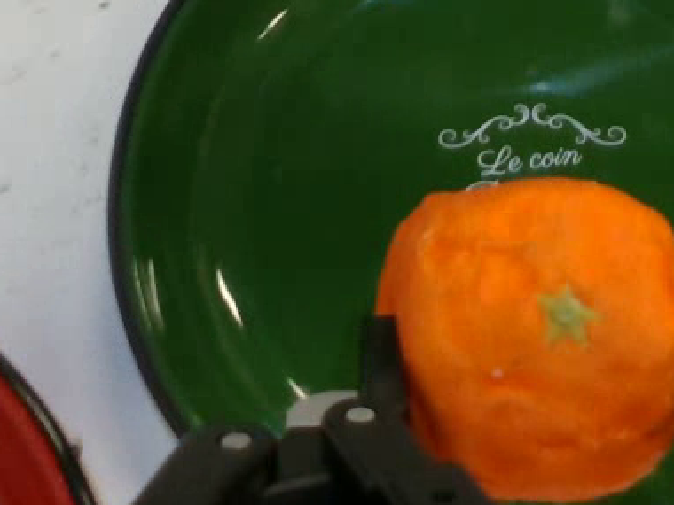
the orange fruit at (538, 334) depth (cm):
15.8
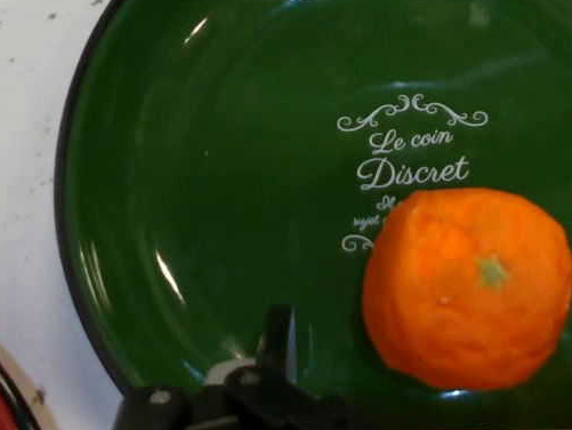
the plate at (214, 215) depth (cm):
24.7
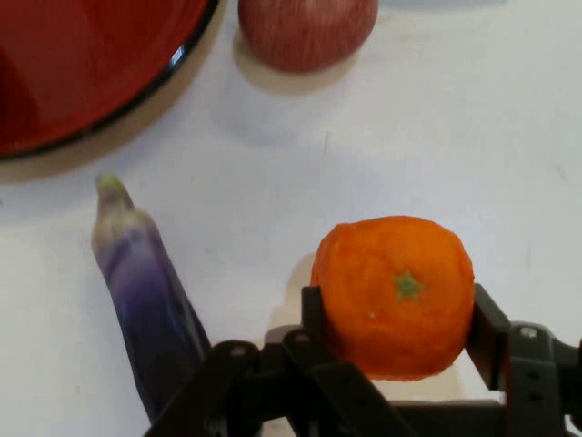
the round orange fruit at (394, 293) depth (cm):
15.4
